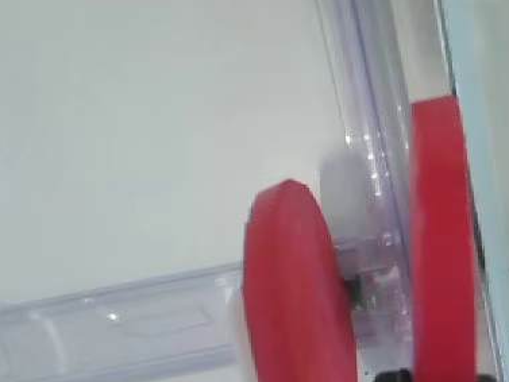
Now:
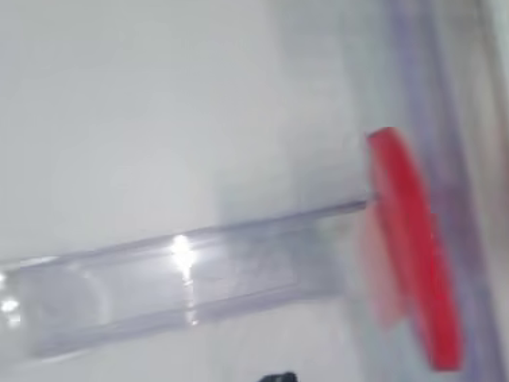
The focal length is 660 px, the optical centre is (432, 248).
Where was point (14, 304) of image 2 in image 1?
out of view
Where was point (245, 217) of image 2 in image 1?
[194, 270]
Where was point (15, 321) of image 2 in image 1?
out of view
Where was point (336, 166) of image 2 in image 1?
hidden
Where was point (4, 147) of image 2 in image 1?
out of view
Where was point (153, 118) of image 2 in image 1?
[101, 170]
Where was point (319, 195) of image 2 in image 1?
hidden
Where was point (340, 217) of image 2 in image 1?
hidden
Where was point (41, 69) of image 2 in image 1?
out of view
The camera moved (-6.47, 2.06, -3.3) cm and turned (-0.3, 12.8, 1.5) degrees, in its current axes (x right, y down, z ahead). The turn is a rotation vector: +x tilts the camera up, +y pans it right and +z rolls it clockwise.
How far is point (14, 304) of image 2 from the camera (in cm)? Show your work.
In image 1: out of view, so can't triangulate
Depth ~ 23.3 cm
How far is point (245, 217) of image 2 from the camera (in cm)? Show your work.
In image 1: (194, 270)
Lens distortion: small
With the camera's turn undone = (194, 270) rotated by (0.3, -12.8, -1.5) degrees = (10, 278)
Parallax in x = 10 - 245 = -235 px
Pixels from centre = 10 - 432 = -422 px
Depth = (focal length * move right - pixels from centre * move ahead) / parallax = (660 * (-6.47) - (-422) * (-3.3)) / (-235) = (-4270.2 - 1392.6) / (-235) = -5662.8 / (-235) = 24.1 cm
